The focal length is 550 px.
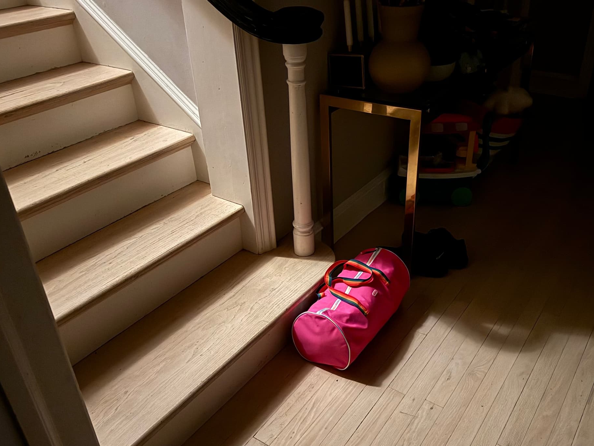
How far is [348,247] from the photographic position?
7.42ft

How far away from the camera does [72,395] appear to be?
1126mm

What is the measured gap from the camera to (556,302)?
1944 mm

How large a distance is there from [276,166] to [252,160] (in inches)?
6.3

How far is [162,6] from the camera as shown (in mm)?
1930

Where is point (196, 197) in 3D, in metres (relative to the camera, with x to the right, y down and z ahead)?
(-0.37, -0.10, 2.06)

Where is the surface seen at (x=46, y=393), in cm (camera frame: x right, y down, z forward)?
(-48, 33, 107)

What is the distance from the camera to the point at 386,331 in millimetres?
1868

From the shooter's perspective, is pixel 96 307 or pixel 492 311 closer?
pixel 96 307

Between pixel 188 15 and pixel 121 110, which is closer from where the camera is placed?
pixel 188 15

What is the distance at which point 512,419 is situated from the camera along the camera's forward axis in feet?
5.01

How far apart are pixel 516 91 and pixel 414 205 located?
1042 mm

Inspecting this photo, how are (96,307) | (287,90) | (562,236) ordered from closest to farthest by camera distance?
(96,307), (287,90), (562,236)

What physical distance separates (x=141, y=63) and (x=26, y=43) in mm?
445

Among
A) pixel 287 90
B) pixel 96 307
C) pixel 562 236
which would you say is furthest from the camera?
pixel 562 236

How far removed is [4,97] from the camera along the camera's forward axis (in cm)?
192

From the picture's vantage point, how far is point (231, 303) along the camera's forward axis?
1.78 m

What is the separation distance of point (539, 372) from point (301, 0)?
1.39 meters

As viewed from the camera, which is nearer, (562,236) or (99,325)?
(99,325)

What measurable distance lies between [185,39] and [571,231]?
68.3 inches

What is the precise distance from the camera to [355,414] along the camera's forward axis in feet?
5.16

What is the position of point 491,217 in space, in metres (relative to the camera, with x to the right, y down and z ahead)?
(0.87, -0.02, 2.45)

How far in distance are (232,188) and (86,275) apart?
0.57 m
